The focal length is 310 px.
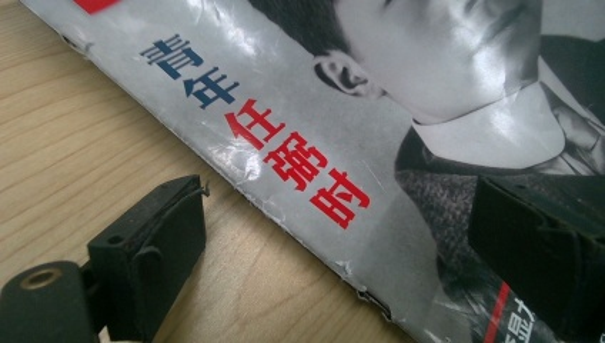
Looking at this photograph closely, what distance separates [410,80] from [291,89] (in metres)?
0.06

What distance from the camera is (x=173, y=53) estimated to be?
121 mm

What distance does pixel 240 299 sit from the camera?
8.7 cm

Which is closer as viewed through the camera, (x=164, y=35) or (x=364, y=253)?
(x=364, y=253)

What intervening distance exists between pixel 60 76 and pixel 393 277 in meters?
0.14

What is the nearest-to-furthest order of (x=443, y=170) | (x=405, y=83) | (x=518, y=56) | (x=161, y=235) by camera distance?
(x=161, y=235), (x=443, y=170), (x=405, y=83), (x=518, y=56)

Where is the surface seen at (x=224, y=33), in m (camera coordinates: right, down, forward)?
(-0.034, -0.059, 0.133)

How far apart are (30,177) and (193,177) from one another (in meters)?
0.06

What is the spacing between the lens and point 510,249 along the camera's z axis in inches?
2.80

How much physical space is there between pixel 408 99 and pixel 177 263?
0.11 m

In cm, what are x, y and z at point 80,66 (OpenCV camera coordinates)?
(-8.6, -4.1, 11.9)

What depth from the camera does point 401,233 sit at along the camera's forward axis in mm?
102

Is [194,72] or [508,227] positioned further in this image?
[194,72]

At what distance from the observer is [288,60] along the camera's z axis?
0.13 metres

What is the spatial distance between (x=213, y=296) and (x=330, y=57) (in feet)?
0.35

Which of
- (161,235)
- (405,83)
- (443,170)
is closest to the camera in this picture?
(161,235)

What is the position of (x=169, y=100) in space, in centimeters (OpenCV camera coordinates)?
(-4.7, -2.5, 10.9)

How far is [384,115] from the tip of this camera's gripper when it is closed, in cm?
4.2

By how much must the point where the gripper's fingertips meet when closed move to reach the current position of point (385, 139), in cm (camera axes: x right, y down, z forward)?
(2.3, -2.0, 0.8)

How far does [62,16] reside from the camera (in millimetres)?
118

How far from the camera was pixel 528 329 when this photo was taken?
94mm

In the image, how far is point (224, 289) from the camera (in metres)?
0.09

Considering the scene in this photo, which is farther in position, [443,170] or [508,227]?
[443,170]

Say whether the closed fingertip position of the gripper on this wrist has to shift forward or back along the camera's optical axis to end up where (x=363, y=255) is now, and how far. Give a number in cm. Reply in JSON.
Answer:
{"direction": "back", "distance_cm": 1.8}

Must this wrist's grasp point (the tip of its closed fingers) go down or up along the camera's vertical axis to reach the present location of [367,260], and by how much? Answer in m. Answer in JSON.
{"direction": "down", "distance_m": 0.020}

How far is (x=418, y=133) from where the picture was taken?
120mm

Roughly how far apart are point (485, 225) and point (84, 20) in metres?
0.15
